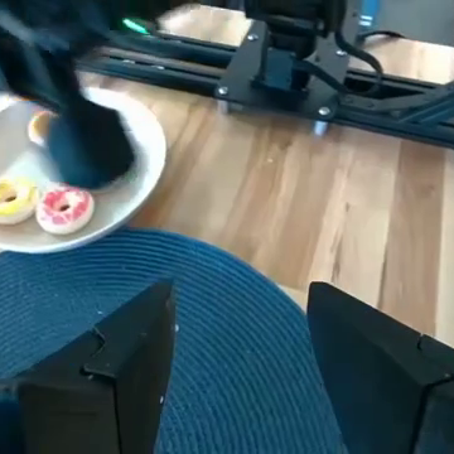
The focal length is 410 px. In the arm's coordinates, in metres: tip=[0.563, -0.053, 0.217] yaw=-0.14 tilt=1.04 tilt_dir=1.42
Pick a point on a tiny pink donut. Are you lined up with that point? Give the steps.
Tiny pink donut: pixel (66, 208)
Going straight down, the gripper lands: below the image
Gap right in the image ≈ -0.141 m
Gap up in the image ≈ 0.191 m
Image right, in the arm's axes = (cos(yaw), sin(yaw)) = (cos(-0.14), sin(-0.14)) = (0.990, -0.140)
Image up, in the arm's axes = (-sin(yaw), cos(yaw)) = (0.140, 0.990)
Move = gap right × image right + gap up × image up = -0.141 × (0.990, -0.140) + 0.191 × (0.140, 0.990) = (-0.113, 0.209) m
Target = tip + move = (0.563, -0.053) + (-0.113, 0.209) = (0.450, 0.156) m
Length of the move = √((-0.113)² + 0.209²) = 0.238 m
Lined up (within 0.02 m)? 0.238 ≥ 0.02, so no
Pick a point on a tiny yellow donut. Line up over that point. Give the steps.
Tiny yellow donut: pixel (10, 198)
Going straight down, the gripper lands: below the image
Gap right in the image ≈ -0.193 m
Gap up in the image ≈ 0.202 m
Image right, in the arm's axes = (cos(yaw), sin(yaw)) = (cos(-0.14), sin(-0.14)) = (0.990, -0.140)
Image up, in the arm's axes = (-sin(yaw), cos(yaw)) = (0.140, 0.990)
Move = gap right × image right + gap up × image up = -0.193 × (0.990, -0.140) + 0.202 × (0.140, 0.990) = (-0.163, 0.227) m
Target = tip + move = (0.563, -0.053) + (-0.163, 0.227) = (0.400, 0.174) m
Length of the move = √((-0.163)² + 0.227²) = 0.279 m
Lined up before moving (within 0.02 m)? 0.279 ≥ 0.02, so no
